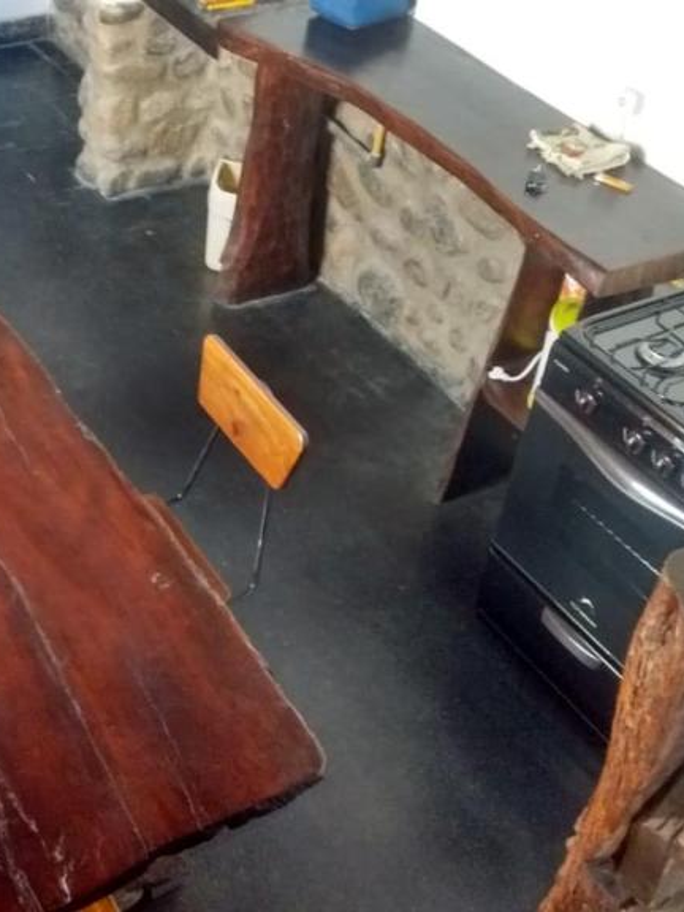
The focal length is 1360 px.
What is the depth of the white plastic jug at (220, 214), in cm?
427.3
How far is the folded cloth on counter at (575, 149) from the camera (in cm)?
308.4
